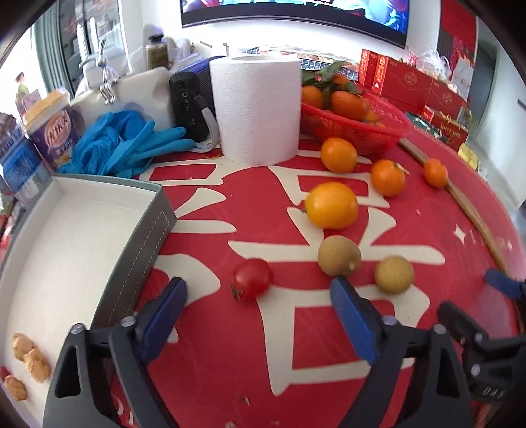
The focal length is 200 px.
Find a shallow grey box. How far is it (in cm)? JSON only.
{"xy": [141, 250], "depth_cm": 11.0}
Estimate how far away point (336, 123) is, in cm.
16.3
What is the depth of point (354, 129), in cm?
15.6
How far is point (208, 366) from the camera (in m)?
0.090
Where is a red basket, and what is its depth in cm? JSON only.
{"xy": [362, 132], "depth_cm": 15.7}
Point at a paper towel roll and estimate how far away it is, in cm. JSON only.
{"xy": [256, 109], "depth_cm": 14.1}
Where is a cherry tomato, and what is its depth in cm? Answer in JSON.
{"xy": [251, 278], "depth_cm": 10.4}
